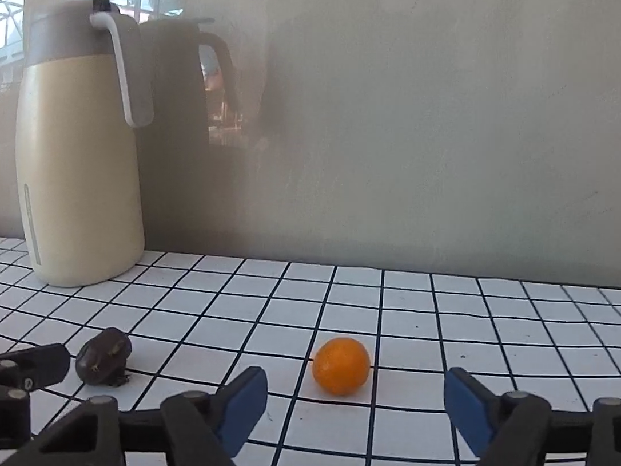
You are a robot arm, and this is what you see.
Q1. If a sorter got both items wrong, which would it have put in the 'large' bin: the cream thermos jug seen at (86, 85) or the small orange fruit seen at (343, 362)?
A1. The small orange fruit

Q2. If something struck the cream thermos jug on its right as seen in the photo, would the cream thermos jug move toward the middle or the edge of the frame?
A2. The edge

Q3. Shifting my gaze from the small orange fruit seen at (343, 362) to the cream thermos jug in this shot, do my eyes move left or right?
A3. Left

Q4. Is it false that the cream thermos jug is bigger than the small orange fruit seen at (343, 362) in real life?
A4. No

